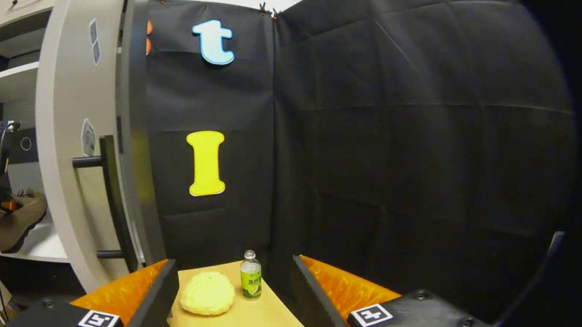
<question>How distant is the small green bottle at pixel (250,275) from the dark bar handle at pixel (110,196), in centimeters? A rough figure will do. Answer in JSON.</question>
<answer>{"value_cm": 65}</answer>
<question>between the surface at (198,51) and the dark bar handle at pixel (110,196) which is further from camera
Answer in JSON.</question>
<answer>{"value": "surface at (198,51)"}</answer>
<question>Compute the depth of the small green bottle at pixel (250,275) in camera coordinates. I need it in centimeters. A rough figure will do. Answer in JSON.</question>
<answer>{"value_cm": 67}</answer>
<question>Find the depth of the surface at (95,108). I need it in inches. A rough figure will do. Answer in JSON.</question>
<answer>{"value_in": 7}</answer>
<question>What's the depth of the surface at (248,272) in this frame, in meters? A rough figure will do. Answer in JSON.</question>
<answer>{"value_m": 0.67}</answer>
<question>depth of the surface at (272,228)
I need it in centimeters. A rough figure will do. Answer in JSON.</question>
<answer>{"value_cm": 133}</answer>
